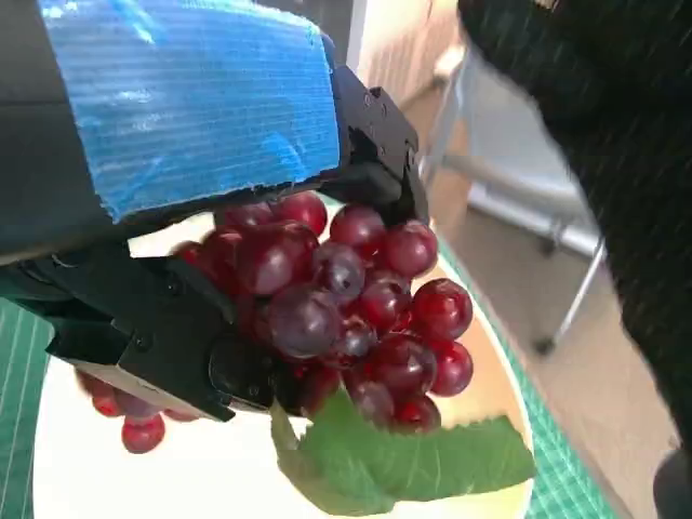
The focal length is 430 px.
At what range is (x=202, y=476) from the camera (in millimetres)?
220

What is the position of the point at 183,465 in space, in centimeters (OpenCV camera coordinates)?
(-8.5, 10.8, 22.3)

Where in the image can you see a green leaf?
(401,460)

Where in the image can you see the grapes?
[346,309]

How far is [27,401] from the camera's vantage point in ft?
0.793

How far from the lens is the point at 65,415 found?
19.4 cm

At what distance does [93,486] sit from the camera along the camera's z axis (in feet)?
0.622

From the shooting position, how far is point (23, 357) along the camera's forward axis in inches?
10.26

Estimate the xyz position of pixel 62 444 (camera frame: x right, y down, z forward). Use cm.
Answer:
(-12.5, 8.1, 18.6)

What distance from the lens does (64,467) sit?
18.2 centimetres

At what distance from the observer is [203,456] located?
22.8 centimetres

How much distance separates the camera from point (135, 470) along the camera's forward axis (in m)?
0.213
